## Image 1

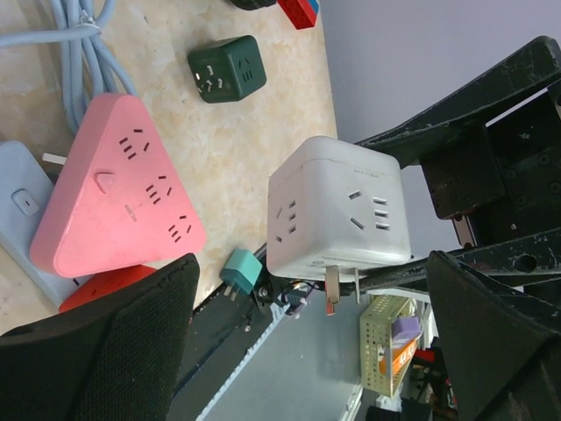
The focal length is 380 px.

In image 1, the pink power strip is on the left.
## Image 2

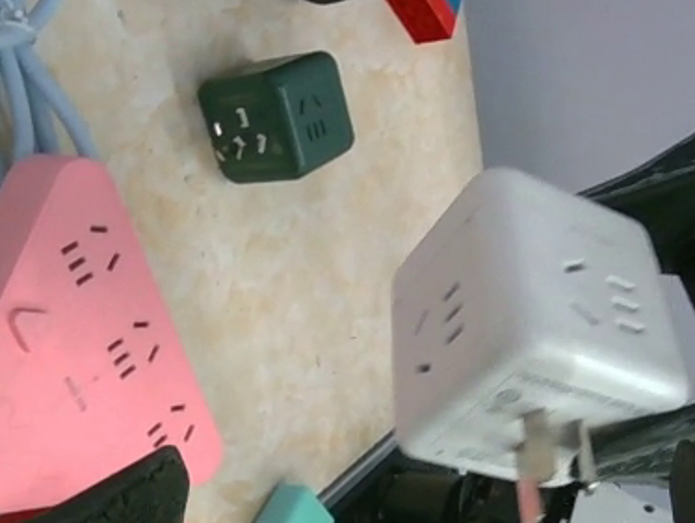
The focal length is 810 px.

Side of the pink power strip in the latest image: left.
